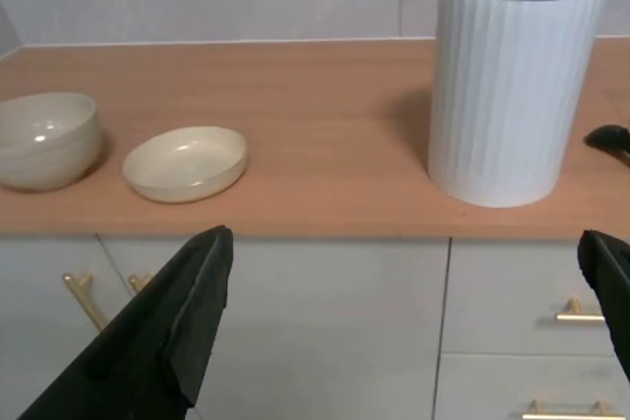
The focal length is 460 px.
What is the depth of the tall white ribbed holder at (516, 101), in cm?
41.5
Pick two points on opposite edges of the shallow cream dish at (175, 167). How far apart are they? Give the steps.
Physical span: about 12.9 cm
Edges: (125, 180), (247, 149)
Span in the image = sqrt((247 - 125)^2 + (180 - 149)^2) = 126 px
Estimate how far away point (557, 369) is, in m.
0.619
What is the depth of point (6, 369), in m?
0.685
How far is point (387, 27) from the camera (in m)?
0.849
